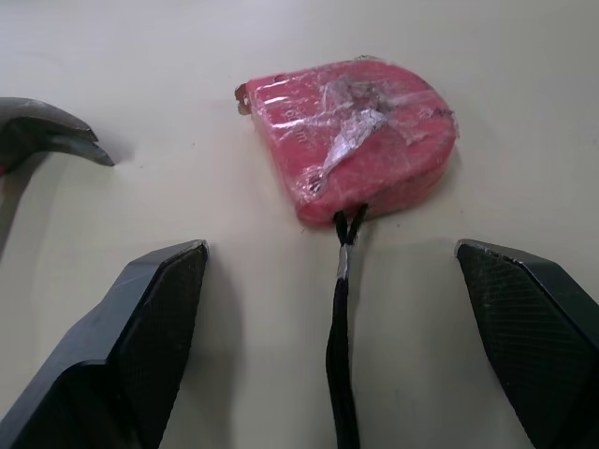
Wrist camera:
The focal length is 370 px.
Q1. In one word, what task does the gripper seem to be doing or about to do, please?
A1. Grasping

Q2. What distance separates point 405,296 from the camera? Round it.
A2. 9 cm.

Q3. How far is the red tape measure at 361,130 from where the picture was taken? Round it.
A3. 11 cm.

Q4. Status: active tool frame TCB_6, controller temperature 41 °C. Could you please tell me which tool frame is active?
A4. The active tool frame is TCB_6.

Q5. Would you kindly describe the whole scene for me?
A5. A red tape measure with a black cord lies on a pale, plain surface, with shiny clear tape or plastic on its casing. Two black gripper fingers reach in from the lower left and lower right, on either side of the cord. At the left edge, part of a dark grey metal tool with a curved, claw-like end is visible.

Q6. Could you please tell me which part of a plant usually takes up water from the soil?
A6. The roots usually take up water from the soil.

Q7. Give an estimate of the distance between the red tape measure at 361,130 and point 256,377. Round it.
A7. 7 cm.

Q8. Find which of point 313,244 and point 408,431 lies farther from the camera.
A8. Point 313,244.

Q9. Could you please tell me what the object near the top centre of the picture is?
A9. A red tape measure

